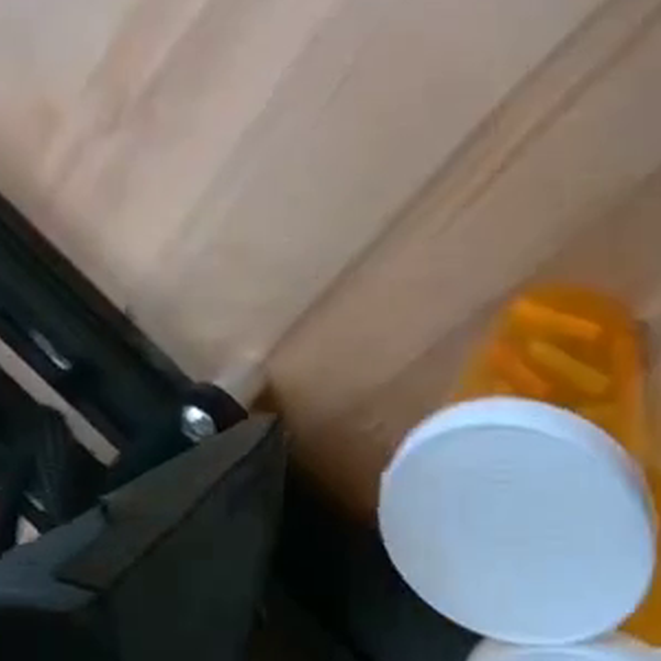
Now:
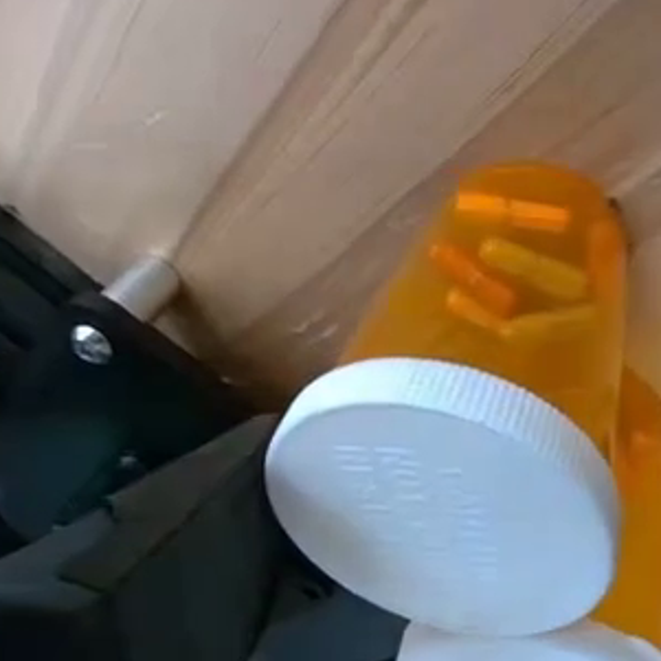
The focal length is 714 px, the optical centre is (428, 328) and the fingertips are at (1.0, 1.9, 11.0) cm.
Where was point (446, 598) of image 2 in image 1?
[511, 610]
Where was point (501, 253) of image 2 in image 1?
[544, 352]
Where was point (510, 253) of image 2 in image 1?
[551, 353]
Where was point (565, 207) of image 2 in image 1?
[597, 322]
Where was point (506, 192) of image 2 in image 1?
[552, 307]
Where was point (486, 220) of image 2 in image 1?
[534, 327]
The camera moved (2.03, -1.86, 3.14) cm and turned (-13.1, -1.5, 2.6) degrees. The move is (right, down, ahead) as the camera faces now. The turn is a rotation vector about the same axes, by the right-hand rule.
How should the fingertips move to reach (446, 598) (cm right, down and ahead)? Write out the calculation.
Same point in image 1: (511, 610)
Lens distortion: small
Corrected for the turn = (511, 610) rotated by (13.1, 1.5, -2.6) degrees = (533, 431)
Shift in y = 431 − 598 = -167 px
Pixels from centre = 431 − 328 = 103 px
Depth = (focal length × move down − pixels from centre × move ahead) / shift = (714 × (-1.86) − 103 × 3.14) / (-167) = (-1328.04 − 323.42) / (-167) = -1651.46 / (-167) = 9.9 cm
Right of the camera = (x − centre x) × depth / focal length = (446 − 428) × 9.9 / 714 = 0.2 cm
Down from the camera = (y − centre y) × depth / focal length = (598 − 328) × 9.9 / 714 = 3.7 cm
Offset = (right, down, depth) − fingertips = (0.2, 3.7, 9.9) − (1.0, 1.9, 11.0) = (-0.8, 1.8, -1.1) cm
Would the fingertips close on that exact spot? maybe
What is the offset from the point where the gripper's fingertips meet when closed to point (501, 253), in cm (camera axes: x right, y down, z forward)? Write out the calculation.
Same point in image 1: (544, 352)
Lens distortion: small
Corrected for the turn = (544, 352) rotated by (13.1, 1.5, -2.6) degrees = (563, 181)
Shift in y = 181 − 253 = -72 px
Pixels from centre = 181 − 328 = -147 px
Depth = (focal length × move down − pixels from centre × move ahead) / shift = (714 × (-1.86) − (-147) × 3.14) / (-72) = (-1328.04 − (-461.58)) / (-72) = -866.46 / (-72) = 12.0 cm
Right of the camera = (x − centre x) × depth / focal length = (501 − 428) × 12.0 / 714 = 1.2 cm
Down from the camera = (y − centre y) × depth / focal length = (253 − 328) × 12.0 / 714 = -1.3 cm
Offset = (right, down, depth) − fingertips = (1.2, -1.3, 12.0) − (1.0, 1.9, 11.0) = (0.2, -3.2, 1.0) cm
Would the fingertips close on that exact spot? no
